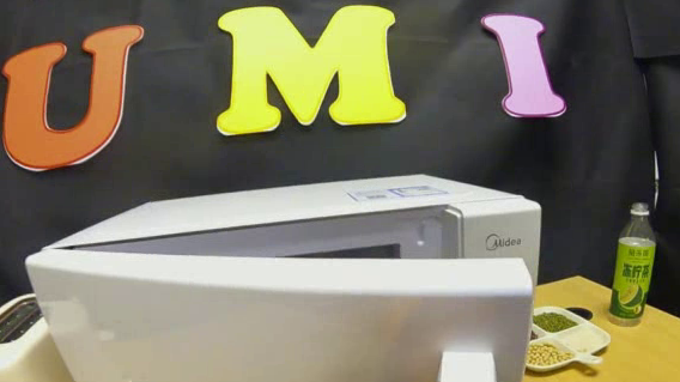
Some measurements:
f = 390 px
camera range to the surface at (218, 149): 64.8 centimeters
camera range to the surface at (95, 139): 58.2 centimeters
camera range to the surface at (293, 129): 68.3 centimeters
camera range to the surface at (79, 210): 56.9 centimeters
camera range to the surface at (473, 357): 13.0 centimeters
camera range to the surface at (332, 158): 70.0 centimeters
